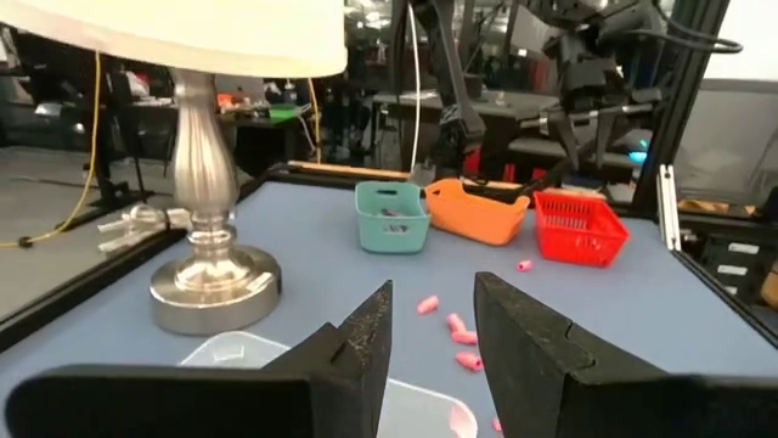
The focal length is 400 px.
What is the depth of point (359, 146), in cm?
346.2
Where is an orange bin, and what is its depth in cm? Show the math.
Position in the image: (484, 219)
Edge pixels: (426, 199), (521, 223)
Apparent size = √((521 − 426)² + (223 − 199)²) = 98 px
True size ≈ 14.7 cm
Depth = focal length × true size ÷ apparent size = 400 × 14.7 ÷ 98 = 60.0 cm
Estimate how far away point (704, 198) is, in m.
1.189
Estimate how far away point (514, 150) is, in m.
1.029
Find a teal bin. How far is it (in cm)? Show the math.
Position in the image: (390, 223)
Edge pixels: (358, 217), (429, 217)
Apparent size = 429 − 358 = 71 px
True size ≈ 9.5 cm
Depth = focal length × true size ÷ apparent size = 400 × 9.5 ÷ 71 = 53.5 cm
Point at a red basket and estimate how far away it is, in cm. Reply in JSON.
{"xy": [581, 231], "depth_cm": 52.3}
